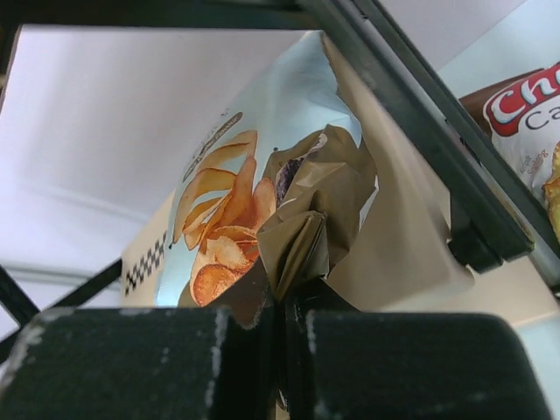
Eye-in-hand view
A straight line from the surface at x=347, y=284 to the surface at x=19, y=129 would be 0.475 m long.
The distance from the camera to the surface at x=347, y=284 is 0.194 m.
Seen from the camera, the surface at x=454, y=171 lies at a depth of 0.141 m.
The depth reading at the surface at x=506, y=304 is 0.305 m.
